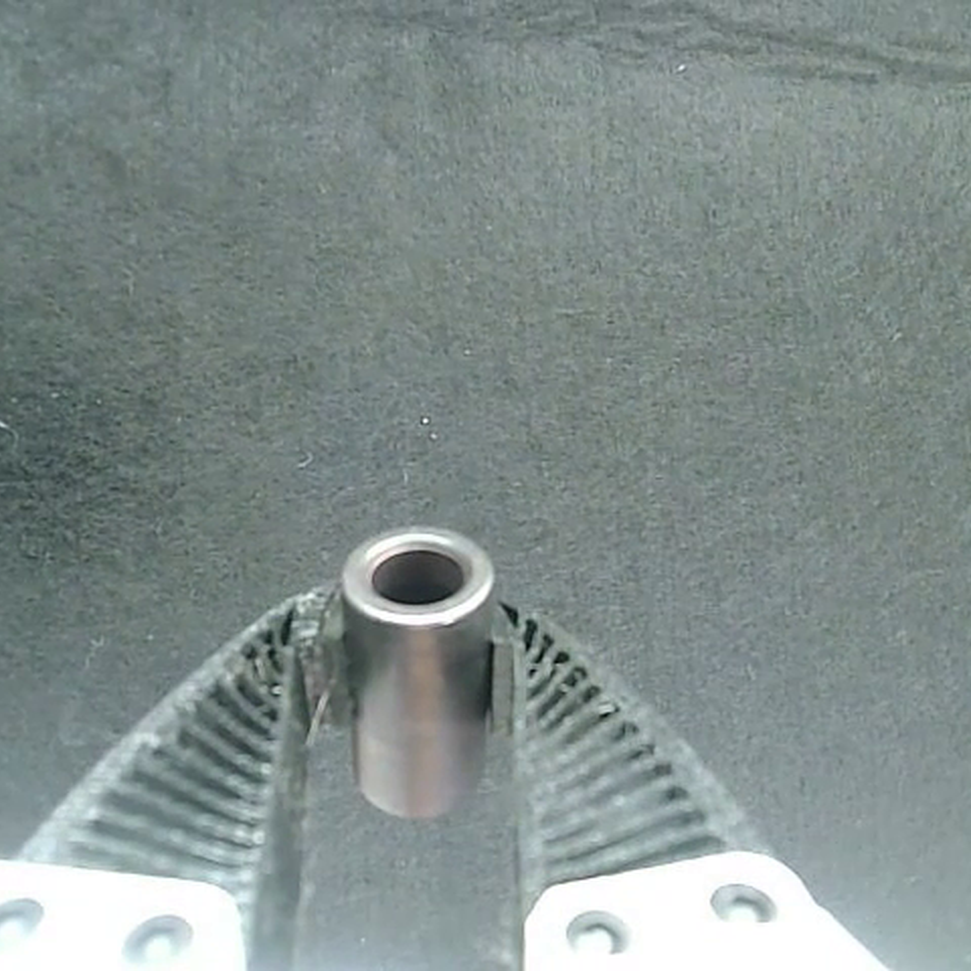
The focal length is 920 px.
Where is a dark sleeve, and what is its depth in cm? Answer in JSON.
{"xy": [415, 709], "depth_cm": 11.9}
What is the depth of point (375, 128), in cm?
23.0
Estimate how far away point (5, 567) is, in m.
0.195
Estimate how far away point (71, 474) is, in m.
0.201
